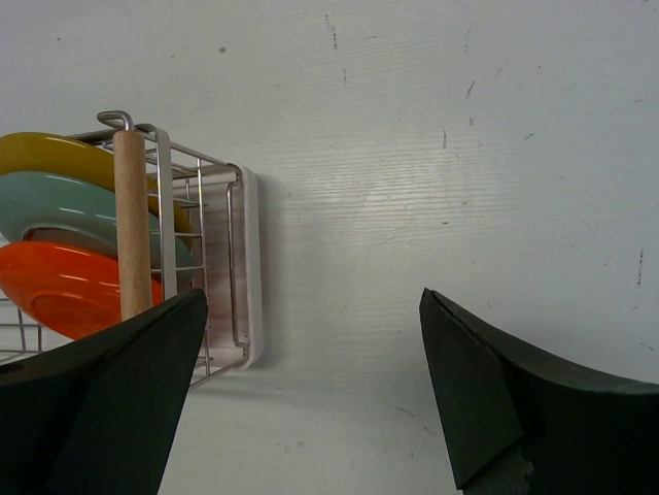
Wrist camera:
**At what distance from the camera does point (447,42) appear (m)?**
The depth is 0.328 m.

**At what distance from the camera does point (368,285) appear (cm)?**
About 34.8 cm from the camera.

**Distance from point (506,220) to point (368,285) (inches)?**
My estimate is 4.8 in.

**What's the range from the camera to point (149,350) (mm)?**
Roughly 103 mm.

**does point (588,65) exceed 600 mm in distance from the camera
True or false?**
False

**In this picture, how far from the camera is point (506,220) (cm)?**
Approximately 31.7 cm.

